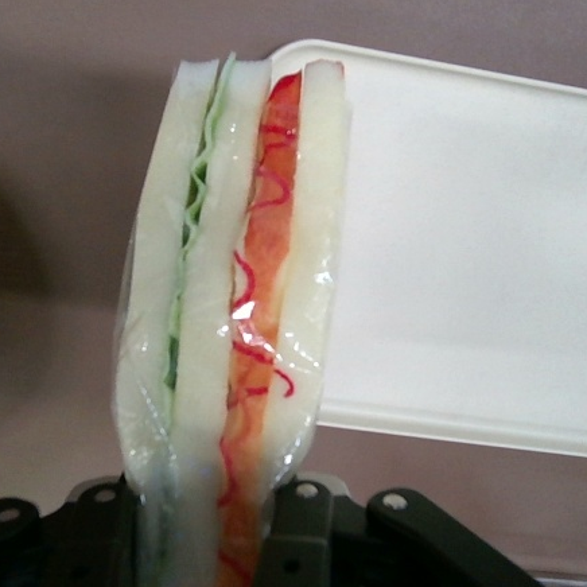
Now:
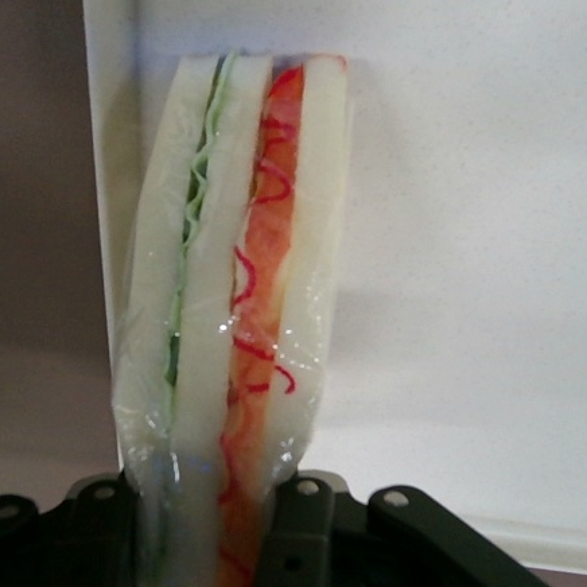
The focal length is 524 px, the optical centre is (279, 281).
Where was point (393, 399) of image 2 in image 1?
[386, 324]
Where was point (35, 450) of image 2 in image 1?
hidden
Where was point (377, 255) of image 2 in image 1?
[379, 234]
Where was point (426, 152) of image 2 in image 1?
[404, 180]
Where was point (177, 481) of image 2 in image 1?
moved
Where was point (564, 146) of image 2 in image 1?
[469, 178]
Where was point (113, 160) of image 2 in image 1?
hidden
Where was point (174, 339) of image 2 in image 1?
moved
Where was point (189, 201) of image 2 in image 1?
moved
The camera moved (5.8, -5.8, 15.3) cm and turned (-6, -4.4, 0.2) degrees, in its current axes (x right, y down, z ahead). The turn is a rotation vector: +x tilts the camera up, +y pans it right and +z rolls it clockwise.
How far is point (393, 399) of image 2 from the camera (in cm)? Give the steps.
Same point in image 1: (386, 324)
Lens distortion: small
Without the rotation = (386, 324) rotated by (6, 4.4, -0.2) degrees = (428, 269)
Parallax in y = 269 - 399 = -130 px
Pixels from centre = 269 - 281 = -12 px
Depth = (focal length · move down - pixels from centre · move ahead) / parallax = (524 · (-5.8) - (-12) · 15.3) / (-130) = (-3039.2 - (-183.6)) / (-130) = -2855.6 / (-130) = 22.0 cm
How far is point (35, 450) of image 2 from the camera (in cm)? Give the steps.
Same point in image 1: hidden, so can't triangulate
Depth by eye ≈ 25.7 cm
